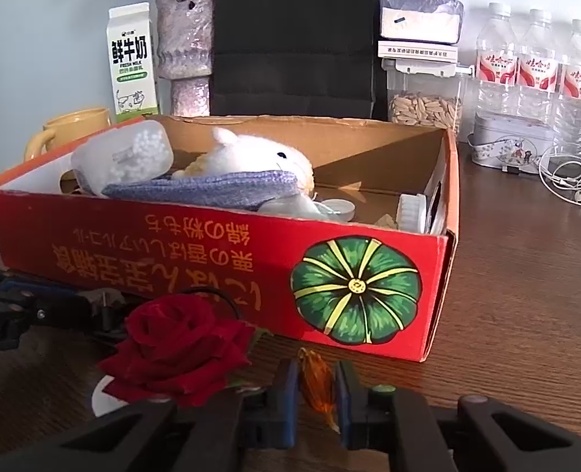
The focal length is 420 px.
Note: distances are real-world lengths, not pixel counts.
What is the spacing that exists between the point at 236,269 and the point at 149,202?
5.5cm

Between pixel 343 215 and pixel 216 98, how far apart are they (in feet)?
1.33

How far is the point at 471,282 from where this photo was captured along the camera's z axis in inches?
10.18

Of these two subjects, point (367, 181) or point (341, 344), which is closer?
point (341, 344)

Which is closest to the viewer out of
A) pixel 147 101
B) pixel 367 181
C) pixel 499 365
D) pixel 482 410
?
pixel 482 410

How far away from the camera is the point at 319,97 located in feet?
1.88

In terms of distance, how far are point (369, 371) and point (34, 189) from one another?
30.0cm

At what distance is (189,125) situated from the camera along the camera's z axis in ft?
1.43

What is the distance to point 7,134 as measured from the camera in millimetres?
1097

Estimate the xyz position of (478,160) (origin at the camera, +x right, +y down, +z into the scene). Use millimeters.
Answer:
(237, -100, 493)

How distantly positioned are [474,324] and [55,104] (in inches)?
43.70

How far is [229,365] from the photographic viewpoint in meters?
0.15

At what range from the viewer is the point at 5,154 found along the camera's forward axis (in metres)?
1.14

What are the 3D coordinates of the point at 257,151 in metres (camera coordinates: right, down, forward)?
(-0.020, -0.050, 0.248)

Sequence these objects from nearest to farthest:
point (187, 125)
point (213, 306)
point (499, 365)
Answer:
point (499, 365), point (213, 306), point (187, 125)

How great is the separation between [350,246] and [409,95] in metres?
0.41

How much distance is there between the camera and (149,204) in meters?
0.20

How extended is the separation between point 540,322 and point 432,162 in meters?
0.19

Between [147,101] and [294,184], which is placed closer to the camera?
[294,184]

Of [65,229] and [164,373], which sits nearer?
[164,373]

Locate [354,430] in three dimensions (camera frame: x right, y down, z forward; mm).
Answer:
(15, 45, 91)

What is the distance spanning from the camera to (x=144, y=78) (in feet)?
2.07

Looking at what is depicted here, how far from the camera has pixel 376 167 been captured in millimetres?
387
